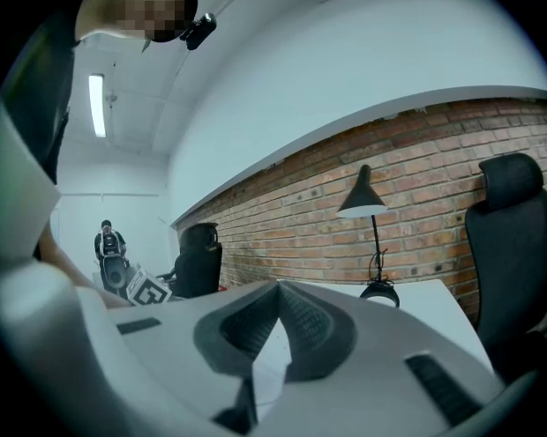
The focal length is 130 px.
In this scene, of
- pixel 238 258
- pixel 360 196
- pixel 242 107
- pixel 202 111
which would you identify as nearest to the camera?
pixel 360 196

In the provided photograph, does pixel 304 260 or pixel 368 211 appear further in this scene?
pixel 304 260

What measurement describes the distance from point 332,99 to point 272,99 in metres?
0.36

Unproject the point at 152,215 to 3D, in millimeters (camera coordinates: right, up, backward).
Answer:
(-2760, 54, -2440)

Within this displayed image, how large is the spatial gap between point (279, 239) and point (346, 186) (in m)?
0.47

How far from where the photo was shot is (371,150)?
449 millimetres

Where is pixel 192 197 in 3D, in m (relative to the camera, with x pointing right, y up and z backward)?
(-0.915, 0.231, -1.374)

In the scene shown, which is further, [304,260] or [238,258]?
[238,258]

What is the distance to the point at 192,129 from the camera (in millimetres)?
1474

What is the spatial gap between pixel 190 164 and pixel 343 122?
170.6cm

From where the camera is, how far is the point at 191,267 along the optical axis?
0.64 meters

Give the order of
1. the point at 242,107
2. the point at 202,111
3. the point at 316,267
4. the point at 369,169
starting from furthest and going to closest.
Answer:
1. the point at 202,111
2. the point at 242,107
3. the point at 316,267
4. the point at 369,169

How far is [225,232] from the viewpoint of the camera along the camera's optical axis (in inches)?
46.51

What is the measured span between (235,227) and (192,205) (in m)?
0.70

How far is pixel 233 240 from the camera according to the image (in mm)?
1102

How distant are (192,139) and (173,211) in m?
1.42

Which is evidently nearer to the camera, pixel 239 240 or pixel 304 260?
pixel 304 260

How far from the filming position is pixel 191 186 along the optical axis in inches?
55.91

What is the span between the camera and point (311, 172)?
635 millimetres

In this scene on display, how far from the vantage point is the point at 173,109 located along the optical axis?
5.317ft

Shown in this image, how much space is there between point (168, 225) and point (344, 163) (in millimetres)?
3478

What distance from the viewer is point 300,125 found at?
507mm

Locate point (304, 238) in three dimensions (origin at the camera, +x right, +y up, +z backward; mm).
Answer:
(163, -104, -682)
